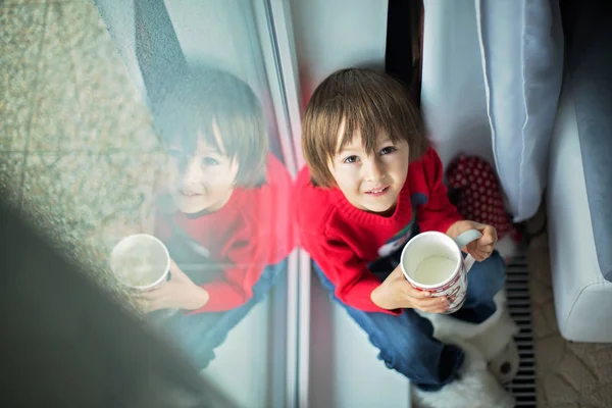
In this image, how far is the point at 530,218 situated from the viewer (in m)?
1.35

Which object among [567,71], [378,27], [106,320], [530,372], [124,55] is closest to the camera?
[106,320]

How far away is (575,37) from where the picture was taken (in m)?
1.04

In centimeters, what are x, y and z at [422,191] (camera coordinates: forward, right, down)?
(110, 23, -2)

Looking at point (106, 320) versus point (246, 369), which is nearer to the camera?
point (106, 320)

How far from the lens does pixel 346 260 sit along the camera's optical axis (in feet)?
3.37

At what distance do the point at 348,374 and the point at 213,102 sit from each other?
26.5 inches

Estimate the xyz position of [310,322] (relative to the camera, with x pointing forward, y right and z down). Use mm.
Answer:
(1218, 10, 258)

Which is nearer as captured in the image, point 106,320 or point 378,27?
point 106,320

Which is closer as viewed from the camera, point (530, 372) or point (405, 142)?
point (405, 142)

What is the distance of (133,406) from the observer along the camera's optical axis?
36 centimetres

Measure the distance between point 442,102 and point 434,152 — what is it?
0.14 metres

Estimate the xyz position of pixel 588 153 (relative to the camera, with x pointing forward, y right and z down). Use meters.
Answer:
(0.97, 0.49, -0.09)

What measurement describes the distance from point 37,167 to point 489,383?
1.07m

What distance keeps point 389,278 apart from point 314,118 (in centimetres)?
30

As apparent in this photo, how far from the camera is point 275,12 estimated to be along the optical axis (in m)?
0.82

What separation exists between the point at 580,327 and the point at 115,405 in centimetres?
107

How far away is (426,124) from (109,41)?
26.1 inches

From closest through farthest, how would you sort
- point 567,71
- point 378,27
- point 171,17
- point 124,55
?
point 124,55, point 171,17, point 378,27, point 567,71

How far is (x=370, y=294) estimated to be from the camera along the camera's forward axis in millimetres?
1009

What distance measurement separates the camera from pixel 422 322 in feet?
3.82

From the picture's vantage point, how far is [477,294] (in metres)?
1.19

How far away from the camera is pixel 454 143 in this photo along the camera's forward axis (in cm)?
115
